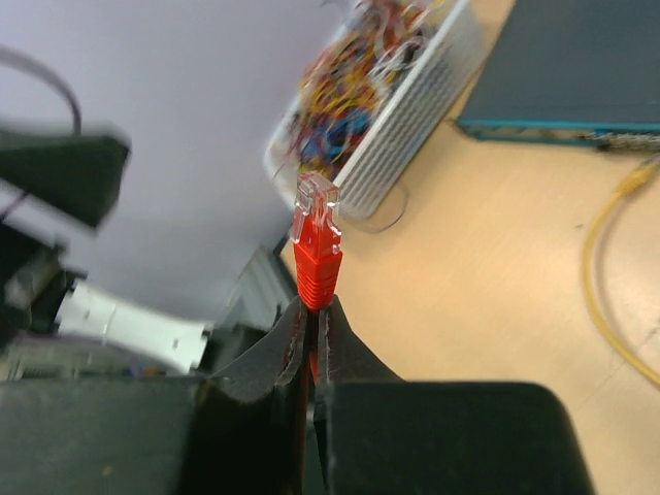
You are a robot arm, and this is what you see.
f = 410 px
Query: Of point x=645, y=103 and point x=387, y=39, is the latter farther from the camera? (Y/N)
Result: Y.
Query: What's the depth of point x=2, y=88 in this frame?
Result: Roughly 53.6 cm.
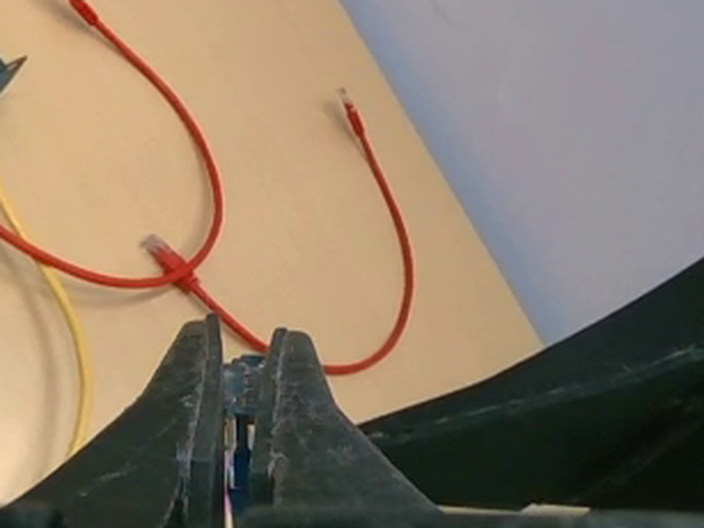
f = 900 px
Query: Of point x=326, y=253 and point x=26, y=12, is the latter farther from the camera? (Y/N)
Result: N.
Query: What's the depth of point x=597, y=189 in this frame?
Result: Roughly 80.0 cm.
